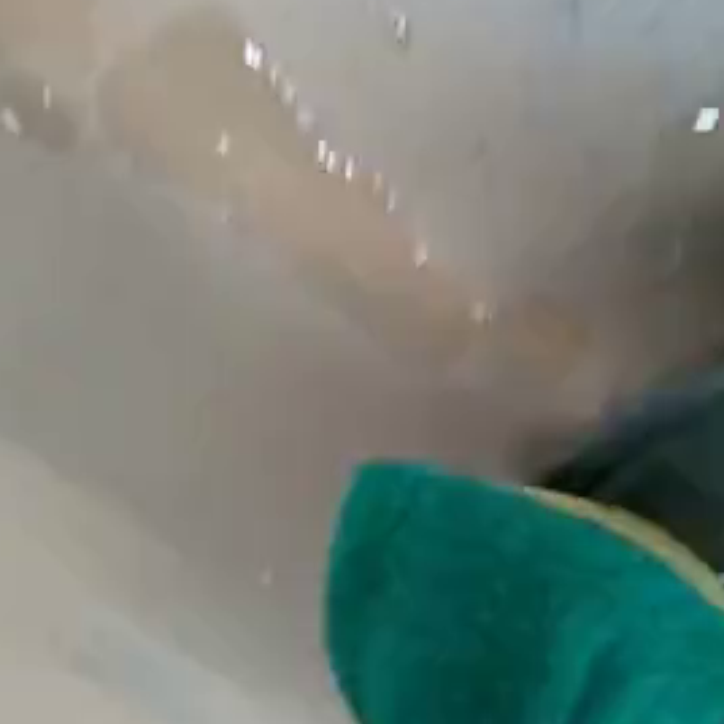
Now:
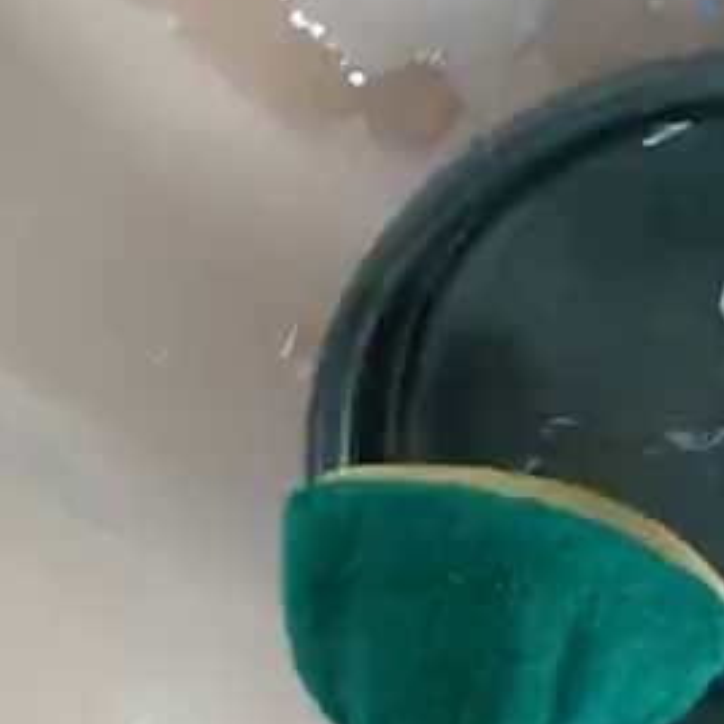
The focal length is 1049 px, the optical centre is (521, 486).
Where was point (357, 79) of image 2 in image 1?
[480, 316]
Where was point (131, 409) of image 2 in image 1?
[239, 624]
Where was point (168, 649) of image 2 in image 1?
out of view
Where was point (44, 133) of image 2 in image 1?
[157, 361]
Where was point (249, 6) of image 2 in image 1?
[370, 244]
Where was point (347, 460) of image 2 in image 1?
hidden
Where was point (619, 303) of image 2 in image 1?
out of view
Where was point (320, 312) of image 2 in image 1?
hidden
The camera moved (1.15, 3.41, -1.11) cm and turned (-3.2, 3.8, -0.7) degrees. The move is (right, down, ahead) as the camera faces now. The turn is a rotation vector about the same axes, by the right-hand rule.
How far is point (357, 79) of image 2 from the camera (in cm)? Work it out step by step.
In image 1: (480, 316)
Lens distortion: small
Without the rotation = (480, 316) rotated by (3.2, -3.8, 0.7) degrees = (412, 253)
Parallax in y = 253 − 79 = 174 px
Pixels from centre = 253 − 486 = -233 px
Depth = (focal length × move down − pixels from centre × move ahead) / parallax = (1049 × 3.41 − (-233) × (-1.11)) / 174 = (3577.09 − 258.63) / 174 = 3318.46 / 174 = 19.1 cm
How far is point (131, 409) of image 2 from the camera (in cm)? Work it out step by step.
In image 1: (239, 624)
Lens distortion: small
Without the rotation = (239, 624) rotated by (3.2, -3.8, 0.7) degrees = (163, 563)
Parallax in y = 563 − 409 = 154 px
Pixels from centre = 563 − 486 = 77 px
Depth = (focal length × move down − pixels from centre × move ahead) / parallax = (1049 × 3.41 − 77 × (-1.11)) / 154 = (3577.09 − (-85.47)) / 154 = 3662.56 / 154 = 23.8 cm
